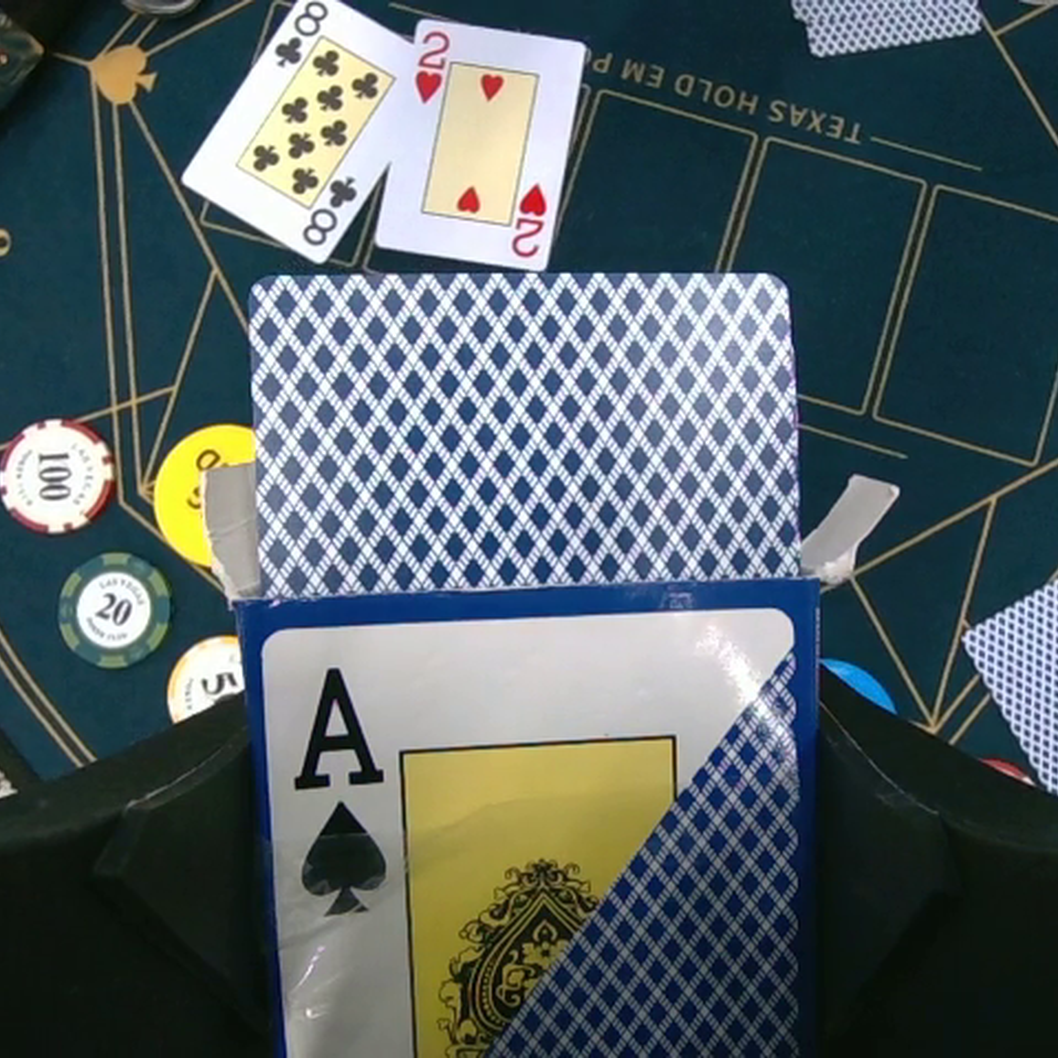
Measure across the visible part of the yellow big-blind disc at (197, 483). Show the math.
True size ≈ 4.6 cm
Edges: (172, 546), (222, 426)
Size in the image = √((222 − 172)² + (546 − 426)²) = 130 px
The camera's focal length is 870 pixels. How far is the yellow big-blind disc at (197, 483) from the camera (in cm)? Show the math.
Distance = focal length × true size ÷ size in the image = 870 × 4.6 ÷ 130 = 30.8 cm
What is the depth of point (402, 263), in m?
0.309
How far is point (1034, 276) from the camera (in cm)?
30.6
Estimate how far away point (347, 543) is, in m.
0.096
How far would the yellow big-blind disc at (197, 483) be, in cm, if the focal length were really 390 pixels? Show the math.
Distance = focal length × true size ÷ size in the image = 390 × 4.6 ÷ 130 = 13.8 cm
